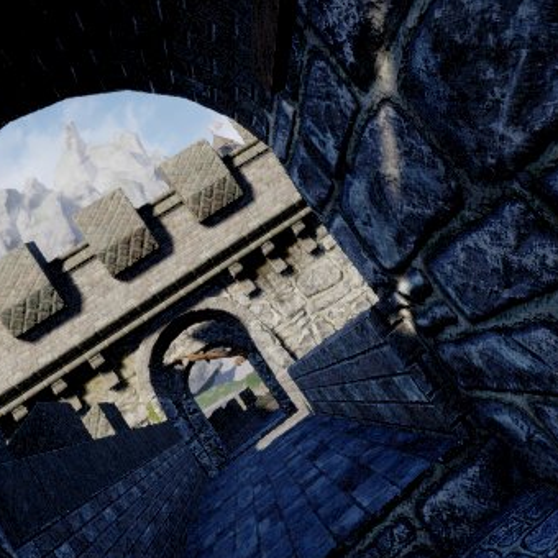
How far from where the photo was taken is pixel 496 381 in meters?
2.88

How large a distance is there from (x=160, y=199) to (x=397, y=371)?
11006 mm

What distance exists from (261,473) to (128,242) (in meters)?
7.00

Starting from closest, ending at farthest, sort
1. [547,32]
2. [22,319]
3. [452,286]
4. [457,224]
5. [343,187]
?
[547,32] < [457,224] < [452,286] < [343,187] < [22,319]

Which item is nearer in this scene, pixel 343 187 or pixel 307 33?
pixel 307 33

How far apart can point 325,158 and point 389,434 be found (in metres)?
2.88

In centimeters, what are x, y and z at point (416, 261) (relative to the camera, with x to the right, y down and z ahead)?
(76, -10, 286)

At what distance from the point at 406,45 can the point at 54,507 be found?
4161mm

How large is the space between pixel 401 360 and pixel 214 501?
6360mm

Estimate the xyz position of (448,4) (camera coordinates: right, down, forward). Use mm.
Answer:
(551, -891, 1648)

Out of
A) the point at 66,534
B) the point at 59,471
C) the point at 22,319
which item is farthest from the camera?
the point at 22,319

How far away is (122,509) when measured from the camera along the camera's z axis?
564cm

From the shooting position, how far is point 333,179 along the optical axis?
3160mm

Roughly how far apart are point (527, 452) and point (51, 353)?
11.7m

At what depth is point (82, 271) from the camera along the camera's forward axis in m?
13.1

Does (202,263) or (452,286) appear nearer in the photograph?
(452,286)

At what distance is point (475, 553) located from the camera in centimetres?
309

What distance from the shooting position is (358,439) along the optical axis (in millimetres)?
5601

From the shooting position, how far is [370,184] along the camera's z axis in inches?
109

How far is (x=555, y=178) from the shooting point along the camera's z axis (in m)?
1.64

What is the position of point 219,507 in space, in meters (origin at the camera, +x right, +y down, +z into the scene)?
(-0.87, 3.37, 7.94)

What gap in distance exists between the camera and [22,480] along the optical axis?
3.99 m
